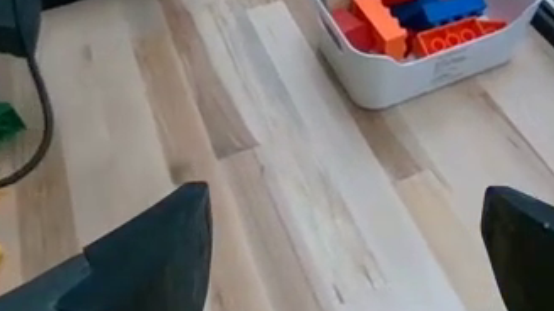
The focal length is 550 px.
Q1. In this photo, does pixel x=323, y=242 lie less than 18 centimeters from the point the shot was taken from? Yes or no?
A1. No

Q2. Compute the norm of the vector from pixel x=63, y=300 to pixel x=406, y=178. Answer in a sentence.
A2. Taking depth into account, pixel x=63, y=300 and pixel x=406, y=178 are 43.4 centimeters apart.

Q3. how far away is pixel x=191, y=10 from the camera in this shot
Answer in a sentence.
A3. Seen from the camera, pixel x=191, y=10 lies at a depth of 63.0 centimeters.

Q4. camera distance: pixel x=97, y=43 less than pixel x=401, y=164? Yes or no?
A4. No

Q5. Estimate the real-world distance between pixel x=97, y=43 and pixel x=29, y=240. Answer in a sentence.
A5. In the real scene, pixel x=97, y=43 and pixel x=29, y=240 are separated by 24.0 centimeters, point to point.

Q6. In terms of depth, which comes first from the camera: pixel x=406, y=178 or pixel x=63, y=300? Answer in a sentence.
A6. When pixel x=406, y=178 and pixel x=63, y=300 are compared by distance to the camera, the closer is pixel x=63, y=300.

